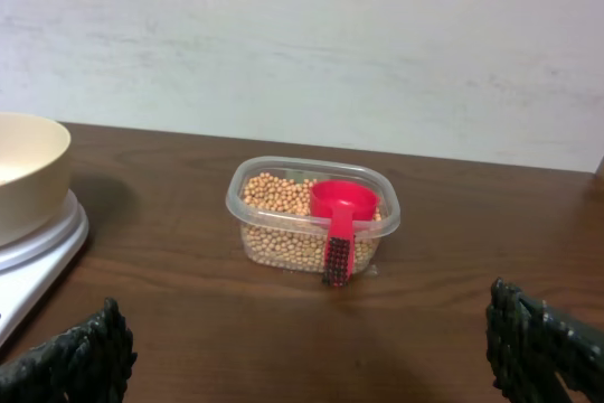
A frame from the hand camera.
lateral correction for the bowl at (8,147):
left
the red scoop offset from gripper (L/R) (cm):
3.3 to the right
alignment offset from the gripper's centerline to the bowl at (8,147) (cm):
28.7 to the left, then 2.9 down
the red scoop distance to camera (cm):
31.7
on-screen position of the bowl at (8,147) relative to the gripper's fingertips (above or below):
above
